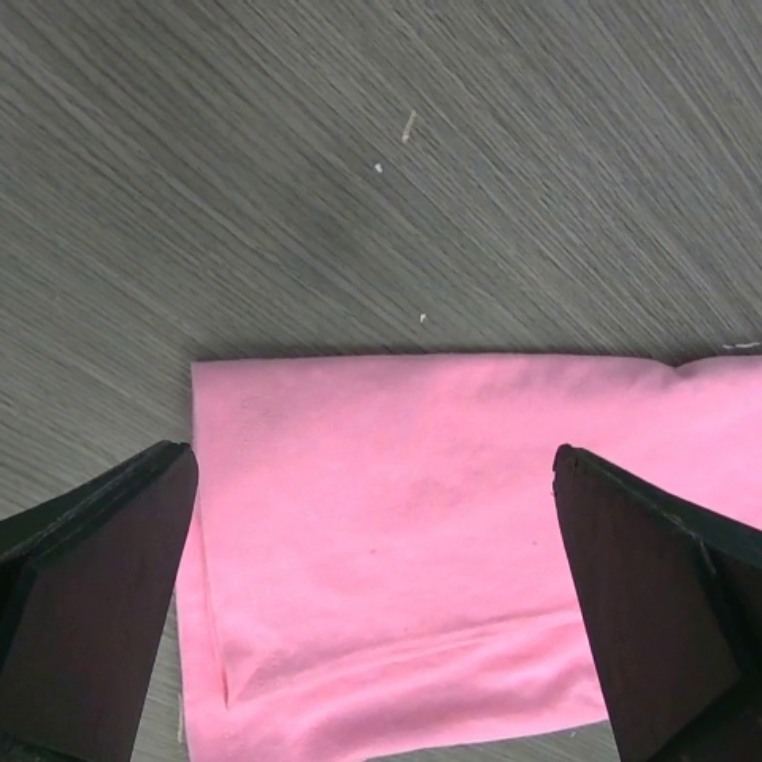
claw tip to the pink cloth at pixel (377, 602) distance (cm): 13
